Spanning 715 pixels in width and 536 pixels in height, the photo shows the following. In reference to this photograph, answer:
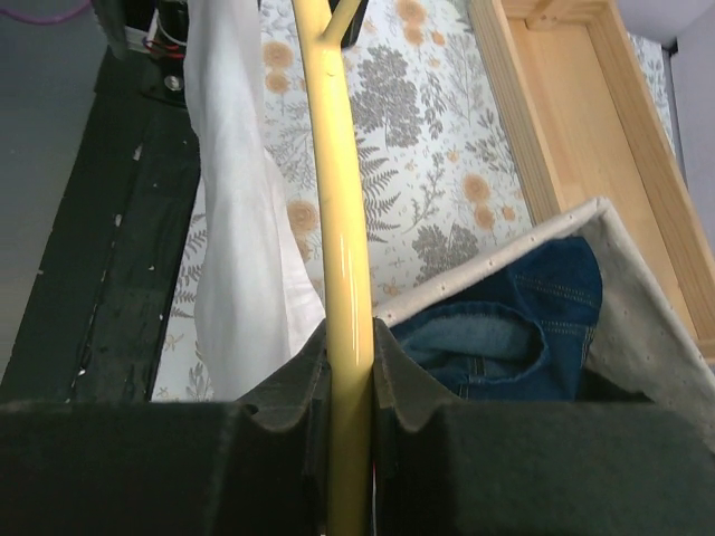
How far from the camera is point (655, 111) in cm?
64.3

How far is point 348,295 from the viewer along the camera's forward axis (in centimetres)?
10.8

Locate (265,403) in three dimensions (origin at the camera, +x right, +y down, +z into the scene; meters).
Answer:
(-0.017, 0.023, 0.078)

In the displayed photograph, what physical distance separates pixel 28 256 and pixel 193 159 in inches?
7.28

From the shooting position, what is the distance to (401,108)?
576 mm

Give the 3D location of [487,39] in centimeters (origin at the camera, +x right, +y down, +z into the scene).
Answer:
(18.6, -33.4, 62.4)

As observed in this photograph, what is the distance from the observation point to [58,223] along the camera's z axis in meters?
0.42

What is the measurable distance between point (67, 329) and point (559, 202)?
1.825 feet

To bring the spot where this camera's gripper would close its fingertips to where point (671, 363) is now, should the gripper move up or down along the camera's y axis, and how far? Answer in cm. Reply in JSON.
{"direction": "down", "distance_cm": 6.3}

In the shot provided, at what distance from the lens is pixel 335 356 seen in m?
0.11

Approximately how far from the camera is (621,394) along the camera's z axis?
448 millimetres

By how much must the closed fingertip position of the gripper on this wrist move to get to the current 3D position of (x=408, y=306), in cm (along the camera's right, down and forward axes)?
(3.7, 0.5, 16.0)

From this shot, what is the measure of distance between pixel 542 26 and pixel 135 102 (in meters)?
0.60

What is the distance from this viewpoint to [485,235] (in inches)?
22.13

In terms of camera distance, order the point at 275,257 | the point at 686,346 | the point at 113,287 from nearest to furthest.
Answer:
1. the point at 275,257
2. the point at 686,346
3. the point at 113,287

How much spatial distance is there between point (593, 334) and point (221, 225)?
1.231ft

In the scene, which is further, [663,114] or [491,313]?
[663,114]

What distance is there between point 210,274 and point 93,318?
0.29 m

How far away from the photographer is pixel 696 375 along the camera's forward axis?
37.8 cm

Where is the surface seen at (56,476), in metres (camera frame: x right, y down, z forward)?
(-0.022, 0.015, 0.031)

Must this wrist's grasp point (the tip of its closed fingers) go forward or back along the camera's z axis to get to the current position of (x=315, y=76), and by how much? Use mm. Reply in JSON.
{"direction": "back", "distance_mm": 35}

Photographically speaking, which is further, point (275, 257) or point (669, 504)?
point (275, 257)

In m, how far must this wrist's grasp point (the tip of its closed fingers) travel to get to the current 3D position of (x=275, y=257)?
0.06

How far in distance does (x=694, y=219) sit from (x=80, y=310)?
2.517 feet

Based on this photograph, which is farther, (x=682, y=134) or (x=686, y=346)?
(x=682, y=134)

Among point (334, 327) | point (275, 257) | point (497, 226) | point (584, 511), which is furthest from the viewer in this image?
point (497, 226)

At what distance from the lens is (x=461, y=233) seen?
0.55m
